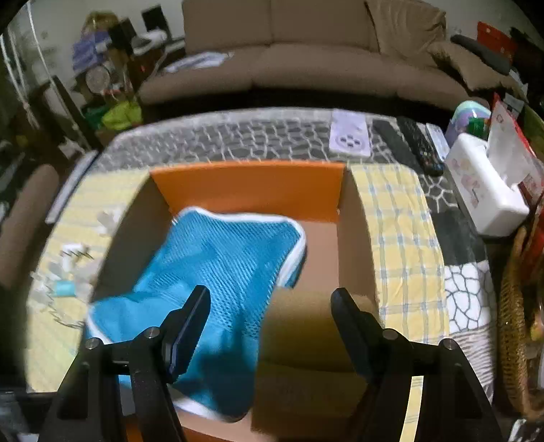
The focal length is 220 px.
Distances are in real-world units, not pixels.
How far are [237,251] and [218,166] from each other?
9.7 cm

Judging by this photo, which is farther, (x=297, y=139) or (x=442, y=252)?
(x=297, y=139)

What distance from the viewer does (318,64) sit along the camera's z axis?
751 mm

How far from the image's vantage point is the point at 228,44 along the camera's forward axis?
105.5cm

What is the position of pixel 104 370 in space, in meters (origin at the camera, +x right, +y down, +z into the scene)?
(-0.059, 0.052, 0.048)

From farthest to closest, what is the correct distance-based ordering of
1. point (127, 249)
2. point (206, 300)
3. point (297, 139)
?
point (297, 139) → point (127, 249) → point (206, 300)

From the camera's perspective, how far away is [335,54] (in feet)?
2.636

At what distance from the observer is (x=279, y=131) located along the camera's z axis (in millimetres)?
420

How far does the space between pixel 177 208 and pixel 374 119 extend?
0.434 m

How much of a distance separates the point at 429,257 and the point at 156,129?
64.9cm

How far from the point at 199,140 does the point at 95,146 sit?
120.1 centimetres

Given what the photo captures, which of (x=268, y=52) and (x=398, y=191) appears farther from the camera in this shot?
(x=268, y=52)

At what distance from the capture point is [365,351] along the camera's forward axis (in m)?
0.068

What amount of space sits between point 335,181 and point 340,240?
71 mm

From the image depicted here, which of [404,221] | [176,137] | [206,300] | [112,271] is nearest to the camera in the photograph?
[206,300]

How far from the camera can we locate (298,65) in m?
0.758

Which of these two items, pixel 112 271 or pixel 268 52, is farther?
pixel 268 52

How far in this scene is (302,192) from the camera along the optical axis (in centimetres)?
25.8

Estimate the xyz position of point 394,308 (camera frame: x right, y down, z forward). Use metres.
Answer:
(0.140, 0.098, 0.211)

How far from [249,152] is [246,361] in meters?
0.334

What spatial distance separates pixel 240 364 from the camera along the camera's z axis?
0.170 metres

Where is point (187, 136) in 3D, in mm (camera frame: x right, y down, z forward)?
(-190, -192, 451)

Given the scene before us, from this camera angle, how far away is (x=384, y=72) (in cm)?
71.4
